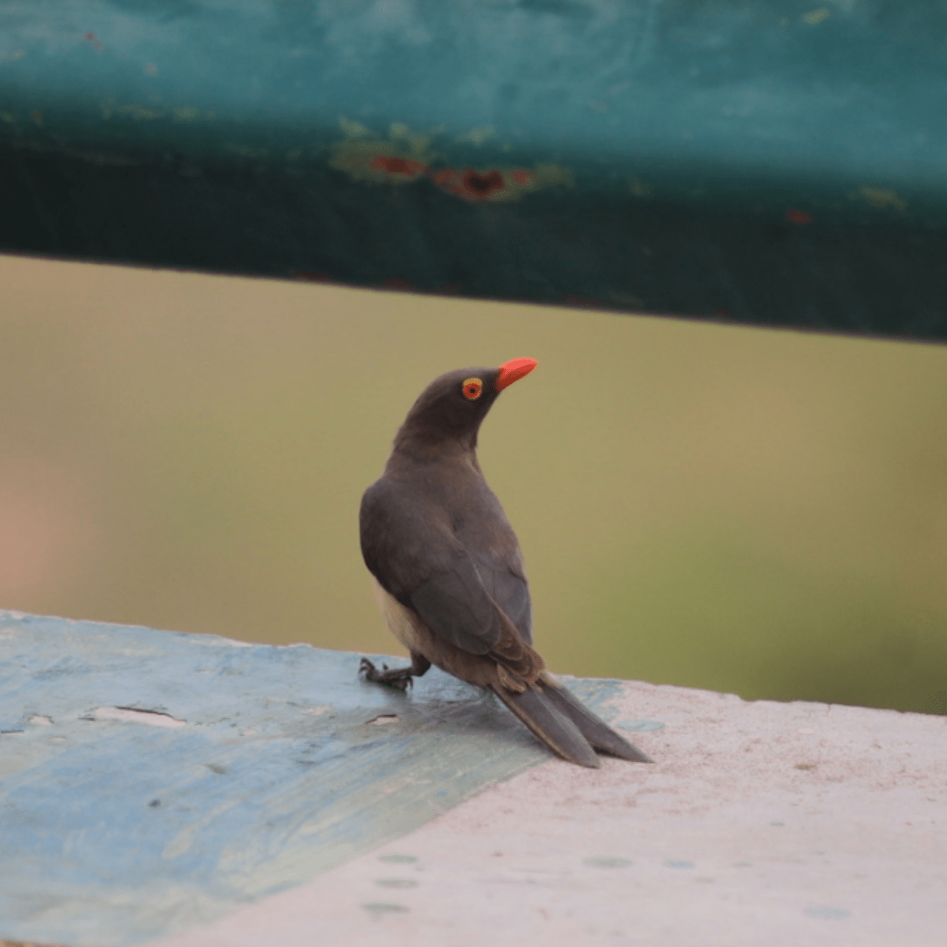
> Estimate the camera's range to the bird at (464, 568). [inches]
29.8 in.
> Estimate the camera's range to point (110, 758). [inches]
24.7 in.
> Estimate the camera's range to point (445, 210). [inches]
15.4 in.
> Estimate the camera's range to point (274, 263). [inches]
15.6 in.
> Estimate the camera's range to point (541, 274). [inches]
15.5 in.
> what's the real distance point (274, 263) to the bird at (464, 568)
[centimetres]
37.2 cm.
